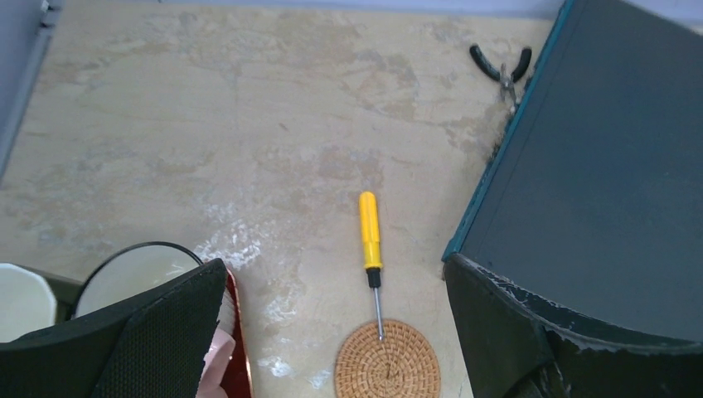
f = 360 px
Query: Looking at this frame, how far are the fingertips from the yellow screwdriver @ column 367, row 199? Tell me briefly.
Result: approx 22.6 centimetres
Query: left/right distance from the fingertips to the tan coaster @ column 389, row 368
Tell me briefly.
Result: Looks like 3.8 centimetres to the right.
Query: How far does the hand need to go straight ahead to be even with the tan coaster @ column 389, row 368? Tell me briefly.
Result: Approximately 2.5 centimetres.
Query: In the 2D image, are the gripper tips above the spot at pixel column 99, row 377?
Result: Yes.
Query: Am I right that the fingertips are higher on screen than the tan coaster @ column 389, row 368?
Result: Yes.
